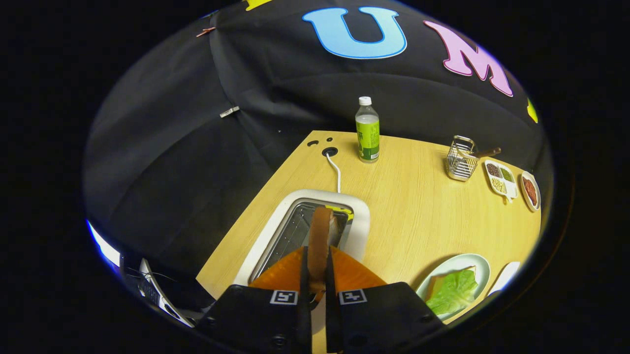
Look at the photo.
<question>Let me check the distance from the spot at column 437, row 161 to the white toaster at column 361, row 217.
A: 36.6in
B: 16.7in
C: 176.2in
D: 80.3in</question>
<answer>B</answer>
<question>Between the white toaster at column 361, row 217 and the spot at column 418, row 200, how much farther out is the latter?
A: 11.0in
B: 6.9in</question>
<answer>B</answer>
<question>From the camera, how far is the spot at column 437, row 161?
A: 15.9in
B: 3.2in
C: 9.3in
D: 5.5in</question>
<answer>A</answer>
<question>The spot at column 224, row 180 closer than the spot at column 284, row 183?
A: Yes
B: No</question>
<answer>B</answer>
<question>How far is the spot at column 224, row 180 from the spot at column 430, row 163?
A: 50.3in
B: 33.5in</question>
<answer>B</answer>
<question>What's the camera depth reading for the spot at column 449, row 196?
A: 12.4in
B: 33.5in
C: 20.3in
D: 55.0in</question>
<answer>A</answer>
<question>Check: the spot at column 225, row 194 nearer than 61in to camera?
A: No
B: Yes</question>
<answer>B</answer>
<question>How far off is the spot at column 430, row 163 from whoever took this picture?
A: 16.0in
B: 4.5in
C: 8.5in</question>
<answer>A</answer>
